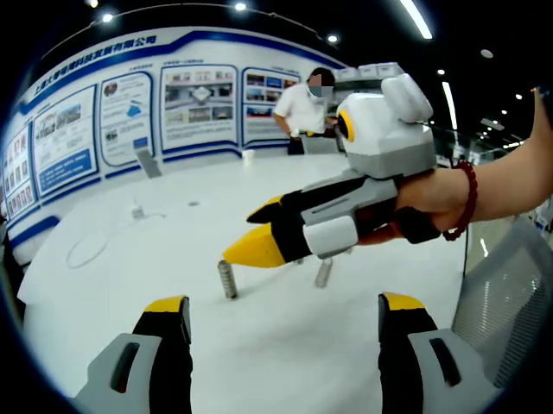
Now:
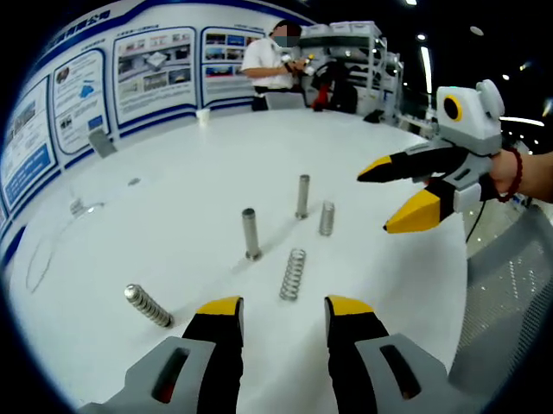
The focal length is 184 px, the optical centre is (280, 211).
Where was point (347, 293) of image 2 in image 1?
[360, 285]
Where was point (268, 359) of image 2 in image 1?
[304, 319]
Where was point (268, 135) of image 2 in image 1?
[306, 179]
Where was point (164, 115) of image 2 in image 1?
[207, 148]
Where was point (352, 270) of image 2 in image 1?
[364, 272]
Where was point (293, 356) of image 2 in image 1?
[321, 318]
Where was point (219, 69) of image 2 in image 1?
[259, 110]
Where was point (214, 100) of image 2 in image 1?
[254, 140]
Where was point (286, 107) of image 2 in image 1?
[321, 152]
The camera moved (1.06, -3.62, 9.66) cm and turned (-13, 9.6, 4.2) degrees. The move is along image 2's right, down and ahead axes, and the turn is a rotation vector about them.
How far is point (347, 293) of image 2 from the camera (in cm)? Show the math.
In image 1: (360, 285)
Lens distortion: too large to triangulate
Depth by eye ≈ 15.1 cm
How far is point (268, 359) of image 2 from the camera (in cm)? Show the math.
In image 1: (304, 319)
Lens distortion: too large to triangulate
Depth by eye ≈ 10.5 cm
